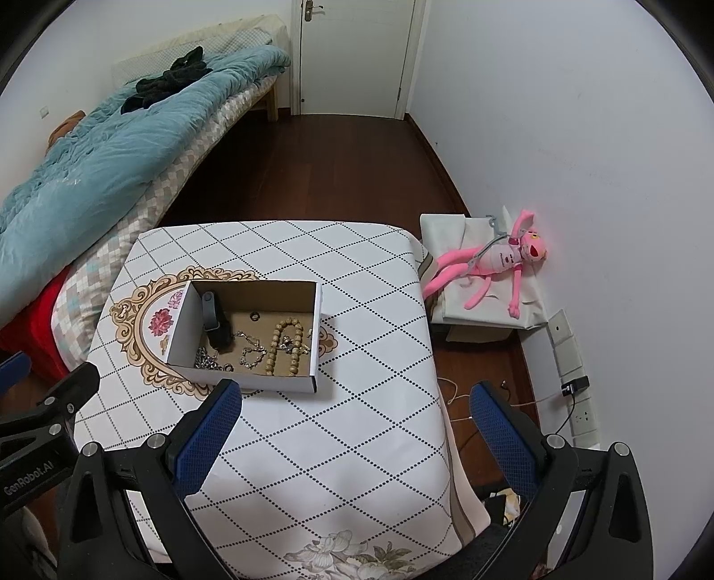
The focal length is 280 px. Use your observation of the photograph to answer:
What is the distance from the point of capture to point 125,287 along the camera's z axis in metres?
0.378

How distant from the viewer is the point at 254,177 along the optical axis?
1299 millimetres

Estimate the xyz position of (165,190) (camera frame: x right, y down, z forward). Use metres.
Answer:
(-0.506, -0.300, 0.561)

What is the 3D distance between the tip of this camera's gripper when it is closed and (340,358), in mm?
231

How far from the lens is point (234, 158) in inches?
55.75

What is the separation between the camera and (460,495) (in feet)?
0.962

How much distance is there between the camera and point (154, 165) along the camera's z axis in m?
0.481

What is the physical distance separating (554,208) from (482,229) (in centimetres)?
29.0

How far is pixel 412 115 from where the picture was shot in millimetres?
1799

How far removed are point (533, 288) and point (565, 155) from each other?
418 mm

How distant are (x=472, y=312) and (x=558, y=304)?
0.265 metres

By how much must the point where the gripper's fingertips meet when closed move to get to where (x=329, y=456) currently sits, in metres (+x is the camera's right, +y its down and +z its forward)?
(-0.032, 0.144, 0.158)

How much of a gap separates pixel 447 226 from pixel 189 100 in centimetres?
103.8

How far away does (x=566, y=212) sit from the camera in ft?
1.836

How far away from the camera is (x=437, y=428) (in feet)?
1.025

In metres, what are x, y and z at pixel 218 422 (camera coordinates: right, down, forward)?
(-0.048, 0.042, 0.082)

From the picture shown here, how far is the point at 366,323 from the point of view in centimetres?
38.7

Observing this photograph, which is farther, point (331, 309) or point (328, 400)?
point (331, 309)

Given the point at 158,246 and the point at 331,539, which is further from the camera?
the point at 158,246

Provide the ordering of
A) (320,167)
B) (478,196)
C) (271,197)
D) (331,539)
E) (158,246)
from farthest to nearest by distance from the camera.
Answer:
(320,167)
(271,197)
(478,196)
(158,246)
(331,539)

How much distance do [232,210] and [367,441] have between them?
119.6 centimetres

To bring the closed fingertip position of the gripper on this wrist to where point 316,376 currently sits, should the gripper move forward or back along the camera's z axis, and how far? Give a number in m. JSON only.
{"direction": "forward", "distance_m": 0.150}

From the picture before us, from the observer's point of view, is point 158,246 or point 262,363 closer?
point 262,363

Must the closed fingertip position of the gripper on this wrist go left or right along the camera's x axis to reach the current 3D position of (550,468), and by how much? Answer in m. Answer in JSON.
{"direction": "right", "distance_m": 0.051}

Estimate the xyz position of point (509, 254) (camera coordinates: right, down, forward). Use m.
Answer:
(0.458, -0.145, 0.714)

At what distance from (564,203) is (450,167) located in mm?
863

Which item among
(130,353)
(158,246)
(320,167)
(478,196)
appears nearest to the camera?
(130,353)
